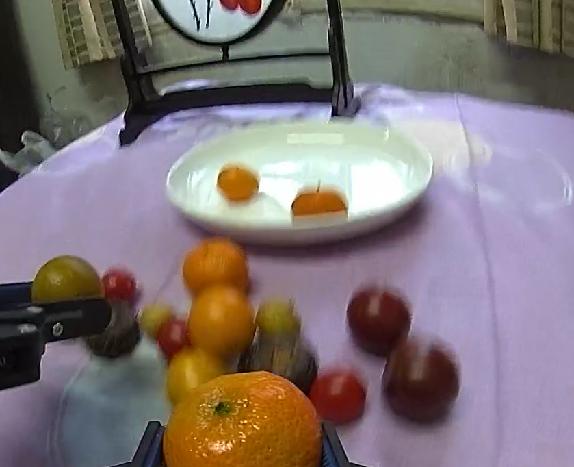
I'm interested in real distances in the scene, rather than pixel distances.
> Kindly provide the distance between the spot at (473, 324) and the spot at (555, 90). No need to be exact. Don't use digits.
one hundred six centimetres
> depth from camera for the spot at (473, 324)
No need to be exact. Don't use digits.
twenty-five centimetres
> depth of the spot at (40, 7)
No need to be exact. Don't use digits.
one hundred twenty-nine centimetres
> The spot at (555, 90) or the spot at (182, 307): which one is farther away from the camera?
the spot at (555, 90)
